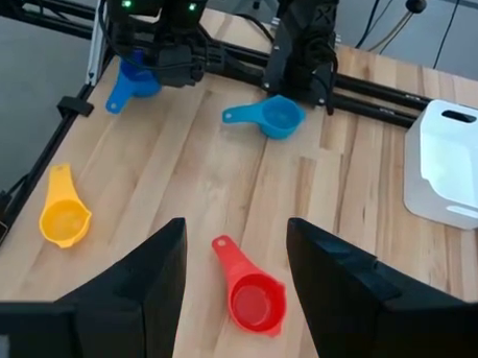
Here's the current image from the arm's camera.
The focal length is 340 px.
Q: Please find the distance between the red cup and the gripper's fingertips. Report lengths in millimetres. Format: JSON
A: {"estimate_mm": 397}
